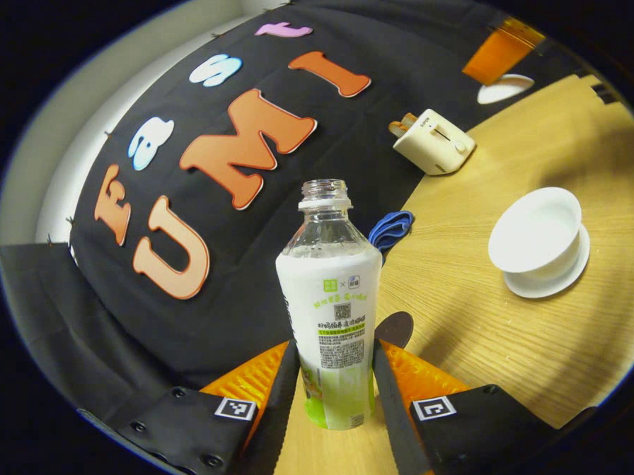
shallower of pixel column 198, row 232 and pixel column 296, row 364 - Pixel column 296, row 364
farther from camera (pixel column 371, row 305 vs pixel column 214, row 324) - Pixel column 214, row 324
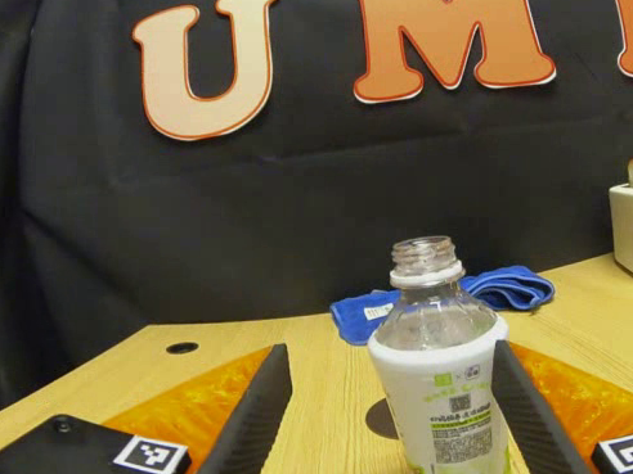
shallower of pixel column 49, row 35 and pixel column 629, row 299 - Pixel column 629, row 299
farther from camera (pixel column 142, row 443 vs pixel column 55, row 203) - Pixel column 55, row 203
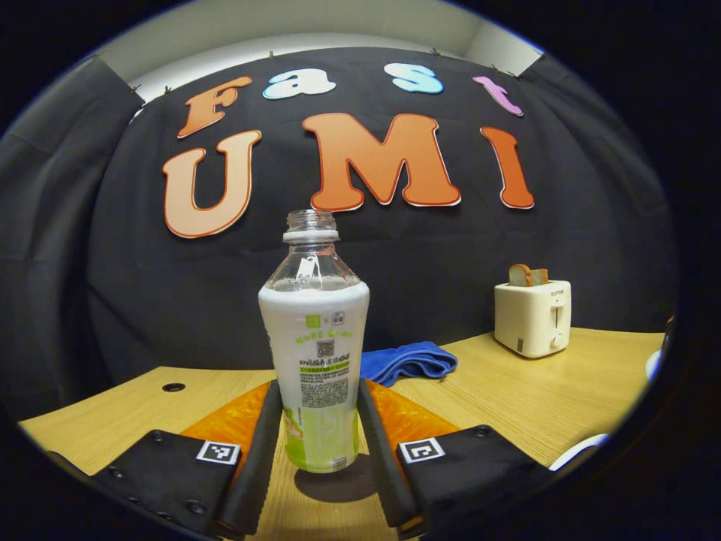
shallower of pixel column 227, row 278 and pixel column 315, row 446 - Pixel column 315, row 446
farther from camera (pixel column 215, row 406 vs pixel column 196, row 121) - Pixel column 196, row 121
